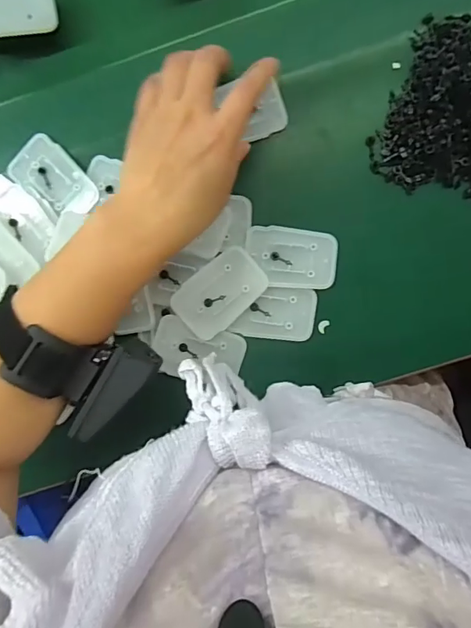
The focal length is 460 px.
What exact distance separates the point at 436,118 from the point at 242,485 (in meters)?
0.283

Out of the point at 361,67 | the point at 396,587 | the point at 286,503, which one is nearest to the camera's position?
the point at 396,587

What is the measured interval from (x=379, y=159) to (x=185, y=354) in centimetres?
21.1

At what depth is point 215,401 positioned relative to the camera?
229 mm

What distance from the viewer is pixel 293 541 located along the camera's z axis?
186 millimetres

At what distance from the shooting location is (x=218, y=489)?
0.691 feet

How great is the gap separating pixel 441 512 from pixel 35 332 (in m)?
0.221

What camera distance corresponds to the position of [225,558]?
189mm

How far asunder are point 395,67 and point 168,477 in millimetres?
316

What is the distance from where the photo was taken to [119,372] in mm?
289

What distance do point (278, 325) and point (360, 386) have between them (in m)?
0.078

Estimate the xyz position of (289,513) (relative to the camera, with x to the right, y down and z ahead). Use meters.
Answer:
(0.023, 0.084, 0.200)

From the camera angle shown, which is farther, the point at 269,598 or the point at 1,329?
the point at 1,329

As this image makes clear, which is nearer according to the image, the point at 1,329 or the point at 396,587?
the point at 396,587

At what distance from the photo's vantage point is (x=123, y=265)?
0.272m

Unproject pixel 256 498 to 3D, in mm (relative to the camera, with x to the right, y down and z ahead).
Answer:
(9, 79, 205)

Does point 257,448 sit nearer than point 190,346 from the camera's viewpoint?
Yes

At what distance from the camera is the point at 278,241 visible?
34.6cm

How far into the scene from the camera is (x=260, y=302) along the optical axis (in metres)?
0.354

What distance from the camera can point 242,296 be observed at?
348 millimetres

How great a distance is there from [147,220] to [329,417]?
0.496 feet

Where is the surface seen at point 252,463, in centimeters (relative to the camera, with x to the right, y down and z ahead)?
(0.8, 6.6, 21.0)

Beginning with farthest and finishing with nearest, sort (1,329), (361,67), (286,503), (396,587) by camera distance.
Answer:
(361,67), (1,329), (286,503), (396,587)
